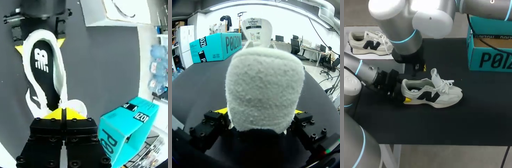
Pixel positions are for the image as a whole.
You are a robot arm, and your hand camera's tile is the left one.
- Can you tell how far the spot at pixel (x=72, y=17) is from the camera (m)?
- 0.276 metres from the camera.
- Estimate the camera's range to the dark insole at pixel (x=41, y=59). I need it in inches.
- Somewhere near 9.2 inches.
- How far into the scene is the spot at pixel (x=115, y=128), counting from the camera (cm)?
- Approximately 37.3 centimetres.
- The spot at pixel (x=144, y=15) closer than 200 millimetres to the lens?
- No
